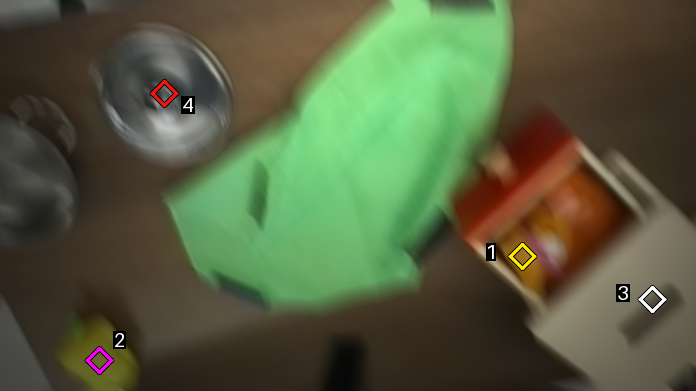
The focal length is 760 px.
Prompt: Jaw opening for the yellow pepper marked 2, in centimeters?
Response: roughly 6.7 centimeters

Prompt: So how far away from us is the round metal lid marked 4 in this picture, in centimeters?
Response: Estimated at 57.9 centimeters.

